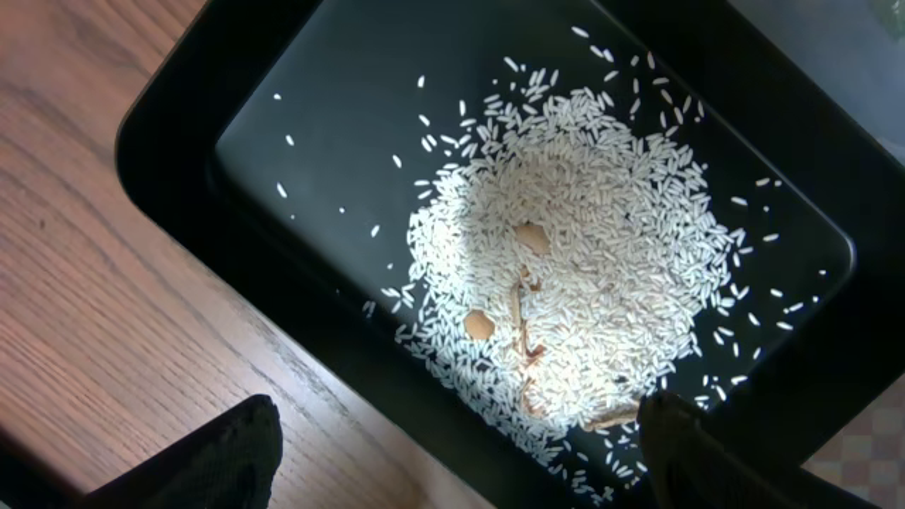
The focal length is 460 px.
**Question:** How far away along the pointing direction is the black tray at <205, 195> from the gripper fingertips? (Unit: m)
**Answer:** That'd be 0.122m.

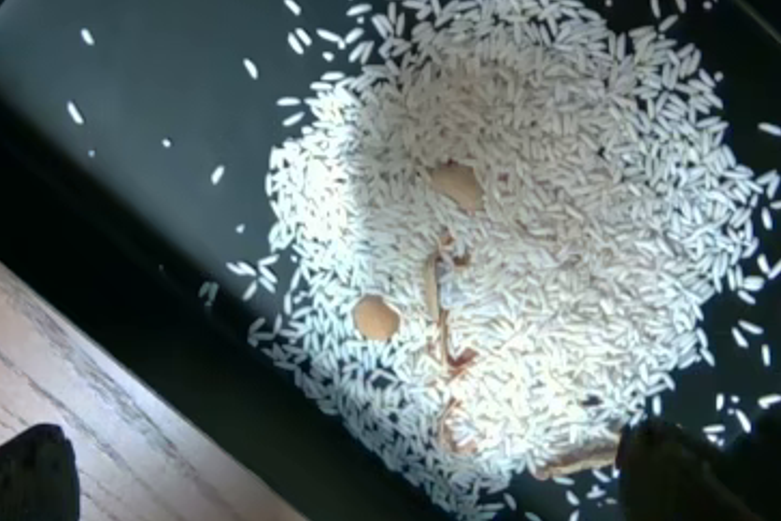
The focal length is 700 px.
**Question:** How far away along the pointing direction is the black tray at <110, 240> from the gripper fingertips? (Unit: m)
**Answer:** That'd be 0.111m.

